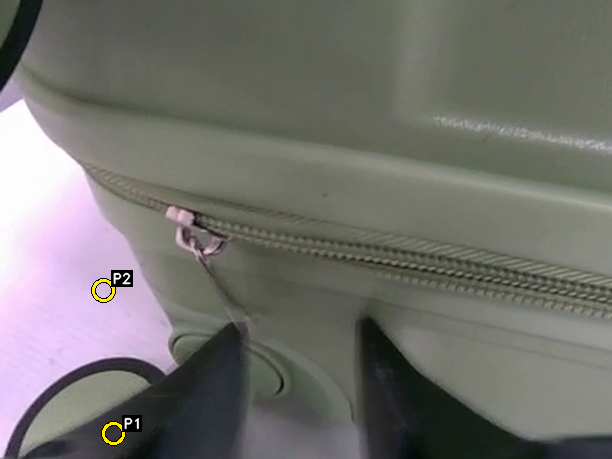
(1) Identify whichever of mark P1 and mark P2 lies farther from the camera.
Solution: mark P2
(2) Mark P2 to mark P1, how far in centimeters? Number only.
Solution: 19
